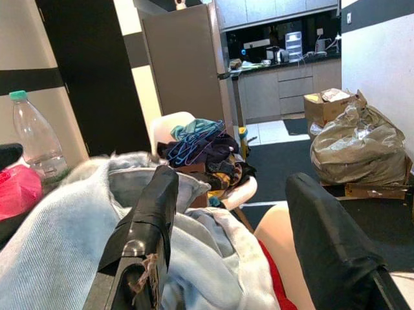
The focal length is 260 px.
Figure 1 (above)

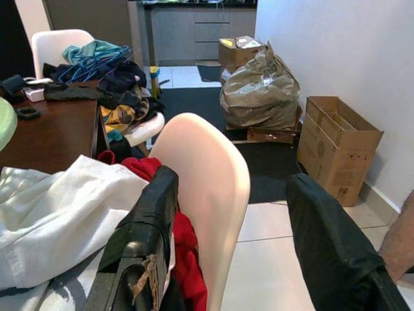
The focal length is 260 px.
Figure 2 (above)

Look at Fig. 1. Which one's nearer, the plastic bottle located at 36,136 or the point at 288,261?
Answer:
point at 288,261
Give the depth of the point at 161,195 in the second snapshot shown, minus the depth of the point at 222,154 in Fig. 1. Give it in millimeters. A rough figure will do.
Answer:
-1080
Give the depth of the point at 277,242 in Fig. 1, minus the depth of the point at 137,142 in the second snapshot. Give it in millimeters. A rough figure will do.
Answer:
-659
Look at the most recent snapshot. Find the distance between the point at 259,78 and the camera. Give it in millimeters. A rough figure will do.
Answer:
1681
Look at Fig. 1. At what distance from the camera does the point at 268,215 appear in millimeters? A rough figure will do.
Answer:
441
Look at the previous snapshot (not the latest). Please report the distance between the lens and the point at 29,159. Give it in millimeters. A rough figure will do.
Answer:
582
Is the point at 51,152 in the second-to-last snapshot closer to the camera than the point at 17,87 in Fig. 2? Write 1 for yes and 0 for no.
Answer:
0
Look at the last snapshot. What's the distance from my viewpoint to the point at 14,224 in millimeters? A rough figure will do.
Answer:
222
